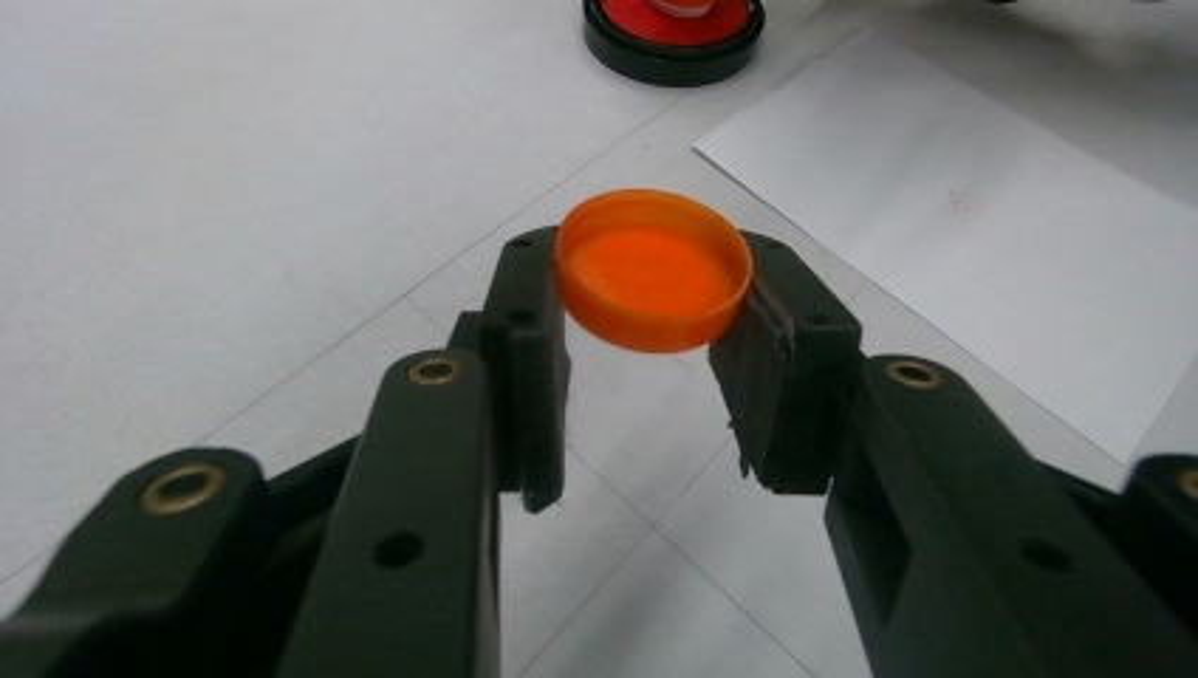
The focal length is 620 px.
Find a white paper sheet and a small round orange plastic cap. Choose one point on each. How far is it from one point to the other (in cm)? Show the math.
White paper sheet: at (1029, 247), depth ≈ 19.2 cm
Small round orange plastic cap: at (654, 261), depth ≈ 10.4 cm
Offset in the image plane ≈ 12.7 cm
Depth offset = 19.2 − 10.4 = 8.8 cm
Straight-line distance = √(offset in the image plane² + depth offset²) = √(12.7² + 8.8²) = 15.5 cm
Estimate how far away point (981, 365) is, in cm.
16.8
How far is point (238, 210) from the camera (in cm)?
18.6
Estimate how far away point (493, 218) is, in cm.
18.9
